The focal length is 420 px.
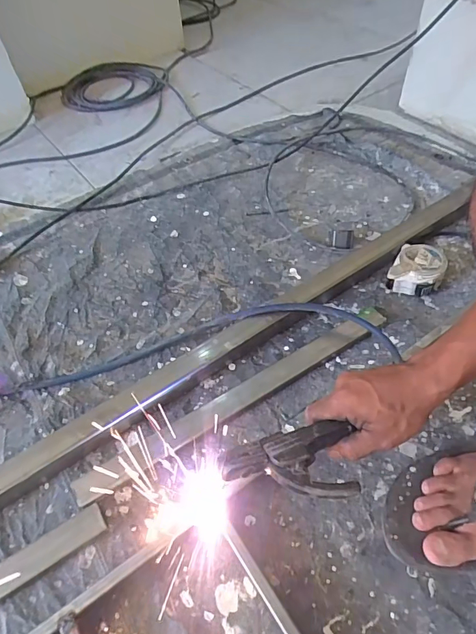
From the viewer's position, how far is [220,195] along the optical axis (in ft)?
2.687

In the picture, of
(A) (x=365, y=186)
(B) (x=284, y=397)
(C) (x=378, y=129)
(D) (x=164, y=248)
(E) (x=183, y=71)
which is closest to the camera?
(B) (x=284, y=397)

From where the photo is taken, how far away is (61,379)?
22.96 inches

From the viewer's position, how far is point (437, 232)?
713 mm

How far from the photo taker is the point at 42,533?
46.7cm

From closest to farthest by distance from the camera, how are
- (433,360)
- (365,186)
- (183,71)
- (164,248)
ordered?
1. (433,360)
2. (164,248)
3. (365,186)
4. (183,71)

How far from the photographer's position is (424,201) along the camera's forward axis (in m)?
0.771

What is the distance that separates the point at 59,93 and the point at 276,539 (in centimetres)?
115.6

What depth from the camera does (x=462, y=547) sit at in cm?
41.3

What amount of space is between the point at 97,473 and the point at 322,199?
0.600 metres

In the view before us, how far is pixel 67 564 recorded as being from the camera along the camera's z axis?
0.448 meters

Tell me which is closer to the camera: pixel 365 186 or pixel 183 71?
pixel 365 186

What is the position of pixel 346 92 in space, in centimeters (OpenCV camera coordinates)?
(28.9, -59.7, 112.5)

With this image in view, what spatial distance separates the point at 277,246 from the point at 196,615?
529 millimetres

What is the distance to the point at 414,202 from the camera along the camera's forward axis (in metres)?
0.772

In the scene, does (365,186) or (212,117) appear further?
(212,117)

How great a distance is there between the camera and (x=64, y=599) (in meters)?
0.429

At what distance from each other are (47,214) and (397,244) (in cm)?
62.9

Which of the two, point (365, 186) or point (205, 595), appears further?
point (365, 186)

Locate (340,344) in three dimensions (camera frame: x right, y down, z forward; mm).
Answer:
(144, 39, 597)

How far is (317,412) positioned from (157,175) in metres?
0.632

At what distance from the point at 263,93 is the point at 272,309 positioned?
0.720 metres

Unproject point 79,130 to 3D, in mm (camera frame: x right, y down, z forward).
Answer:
(-370, -436, 988)
